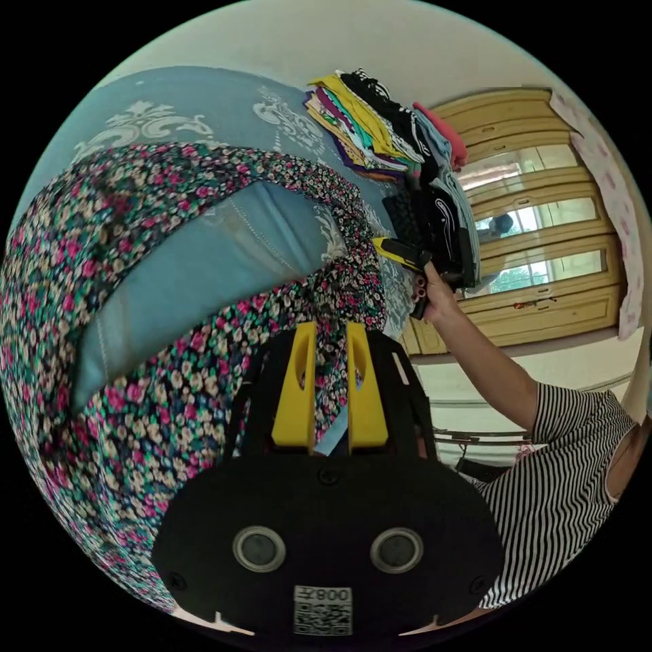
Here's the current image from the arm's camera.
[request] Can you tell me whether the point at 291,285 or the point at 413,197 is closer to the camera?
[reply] the point at 291,285
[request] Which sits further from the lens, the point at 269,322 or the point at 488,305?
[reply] the point at 488,305
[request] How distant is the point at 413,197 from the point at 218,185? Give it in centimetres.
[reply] 97.5 cm
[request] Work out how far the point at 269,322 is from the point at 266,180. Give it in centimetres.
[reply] 39.9 cm
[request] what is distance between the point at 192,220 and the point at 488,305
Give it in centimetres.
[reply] 243.9 cm
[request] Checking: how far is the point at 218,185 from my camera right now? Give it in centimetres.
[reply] 29.6 cm
